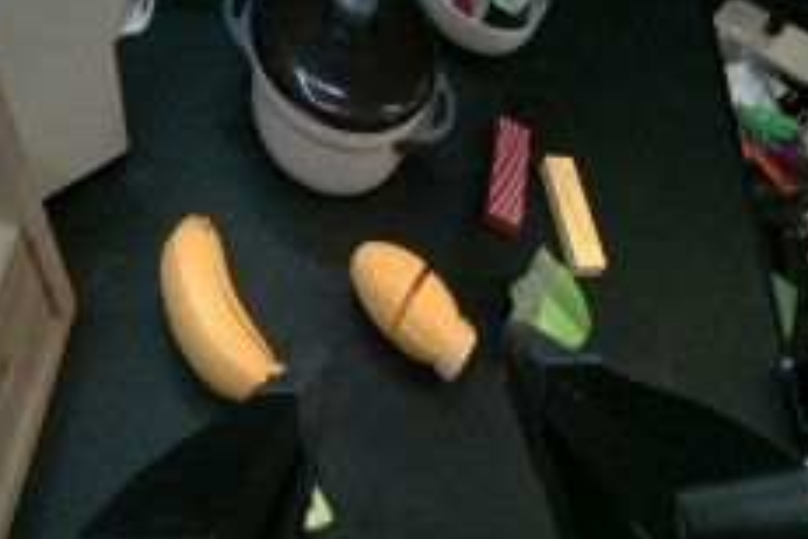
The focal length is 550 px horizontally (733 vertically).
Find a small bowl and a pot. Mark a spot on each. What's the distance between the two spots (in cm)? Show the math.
Small bowl: pixel (473, 33), depth ≈ 37.5 cm
Pot: pixel (348, 85), depth ≈ 27.4 cm
Gap in the image plane ≈ 9.2 cm
Depth gap = 37.5 - 27.4 = 10.1 cm
Straight-line distance = sqrt(gap in the image plane^2 + depth gap^2) = sqrt(9.2^2 + 10.1^2) = 13.7 cm
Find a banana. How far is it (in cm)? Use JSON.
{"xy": [208, 320], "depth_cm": 24.2}
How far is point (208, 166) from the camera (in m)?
0.30
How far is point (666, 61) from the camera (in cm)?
45.7
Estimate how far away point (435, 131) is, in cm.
30.0
